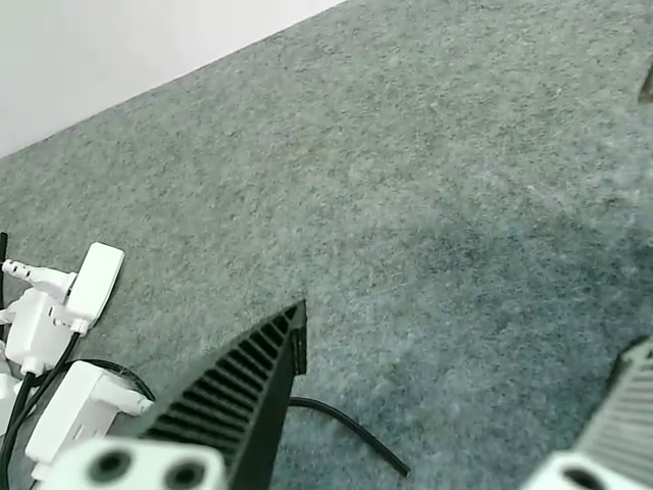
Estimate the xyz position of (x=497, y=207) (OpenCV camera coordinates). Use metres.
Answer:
(0.089, -0.019, 0.240)

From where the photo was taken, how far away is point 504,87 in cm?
28.6

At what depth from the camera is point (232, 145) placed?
1.142ft

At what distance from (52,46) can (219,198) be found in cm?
22.7

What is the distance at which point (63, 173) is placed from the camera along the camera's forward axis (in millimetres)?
410

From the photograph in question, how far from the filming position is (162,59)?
424mm

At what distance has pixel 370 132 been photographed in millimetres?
304

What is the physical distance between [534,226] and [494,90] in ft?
0.349

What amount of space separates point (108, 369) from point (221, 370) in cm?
19.7

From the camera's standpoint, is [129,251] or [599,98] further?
[129,251]

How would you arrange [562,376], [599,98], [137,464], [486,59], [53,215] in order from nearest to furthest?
[137,464], [562,376], [599,98], [486,59], [53,215]

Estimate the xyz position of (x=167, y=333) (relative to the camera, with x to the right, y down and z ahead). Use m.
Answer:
(-0.092, 0.051, 0.268)

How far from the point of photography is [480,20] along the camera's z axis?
0.331 m

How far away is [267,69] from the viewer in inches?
15.40

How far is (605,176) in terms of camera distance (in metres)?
0.229

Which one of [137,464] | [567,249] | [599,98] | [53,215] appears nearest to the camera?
[137,464]

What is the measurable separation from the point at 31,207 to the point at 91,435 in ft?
0.804

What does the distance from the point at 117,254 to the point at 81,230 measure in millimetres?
83

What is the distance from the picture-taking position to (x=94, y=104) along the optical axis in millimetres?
444

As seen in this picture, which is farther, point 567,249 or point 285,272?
point 285,272

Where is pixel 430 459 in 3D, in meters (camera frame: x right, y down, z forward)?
(0.042, 0.086, 0.186)

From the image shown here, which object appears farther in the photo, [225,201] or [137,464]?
[225,201]

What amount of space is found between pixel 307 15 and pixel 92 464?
419mm
